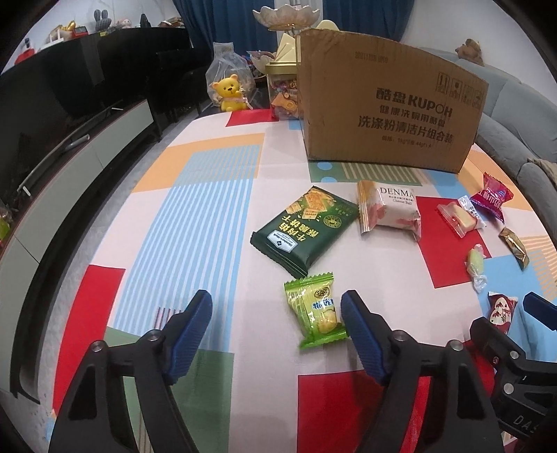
To pick up the dark green cracker pack, how wide is it across (centimetres)?
Answer:
~4.6 centimeters
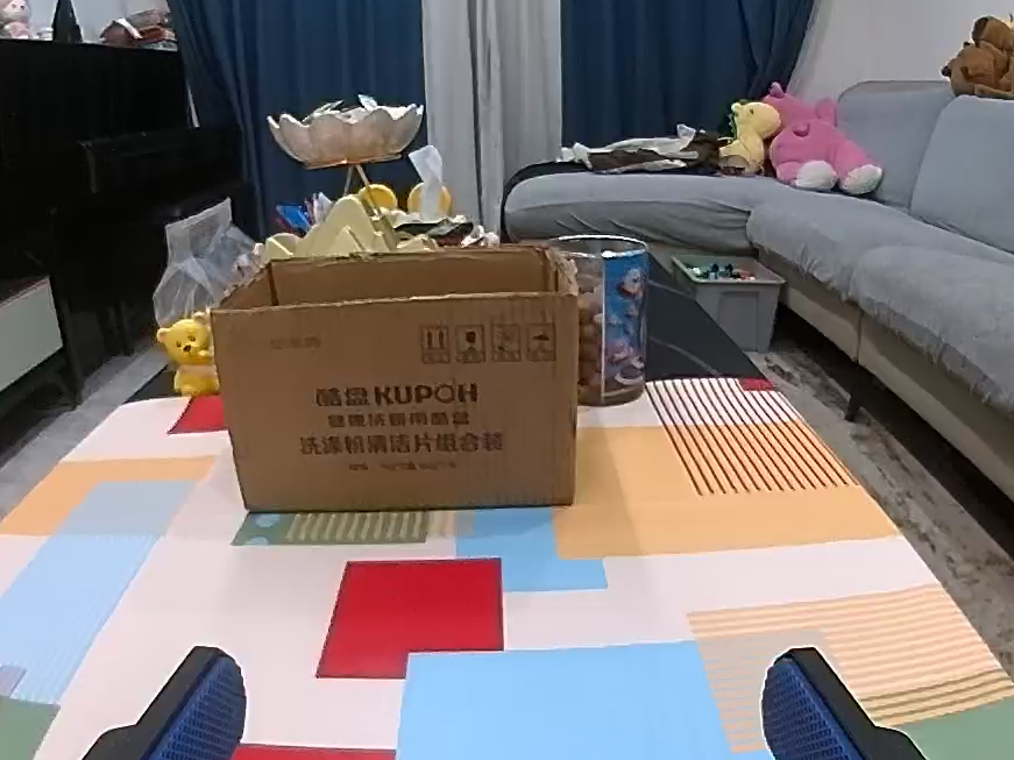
To pick up the cardboard box, how wide is it across (centimetres)?
Answer:
~22.9 centimeters
